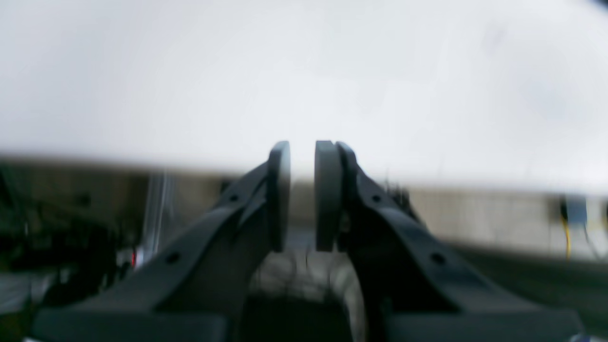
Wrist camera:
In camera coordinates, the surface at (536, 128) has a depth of 17.7 centimetres.
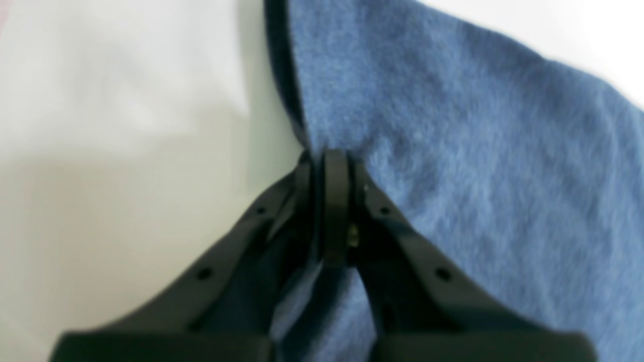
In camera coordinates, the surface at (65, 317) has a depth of 9.6 centimetres.
